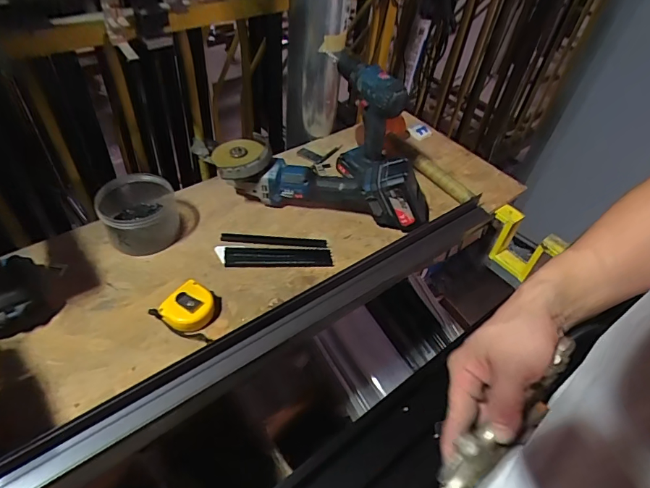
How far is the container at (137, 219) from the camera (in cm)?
68.2
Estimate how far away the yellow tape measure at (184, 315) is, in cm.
59.2
